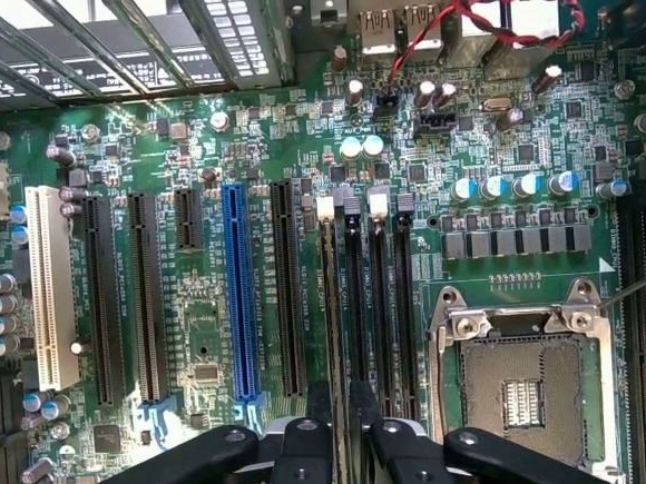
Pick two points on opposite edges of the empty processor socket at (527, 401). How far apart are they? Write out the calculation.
Physical size ≈ 4.9 cm
Endpoints: (464, 404), (580, 399)
Apparent size = √((580 - 464)² + (404 - 399)²) = 116 px
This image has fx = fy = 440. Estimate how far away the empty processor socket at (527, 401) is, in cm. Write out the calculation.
Depth = focal length · physical size / apparent size = 440 · 4.9 / 116 = 18.6 cm
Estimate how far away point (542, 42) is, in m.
0.155
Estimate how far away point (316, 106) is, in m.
0.190
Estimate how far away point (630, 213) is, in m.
0.179
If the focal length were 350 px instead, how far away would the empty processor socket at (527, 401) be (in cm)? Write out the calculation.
Depth = focal length · physical size / apparent size = 350 · 4.9 / 116 = 14.8 cm
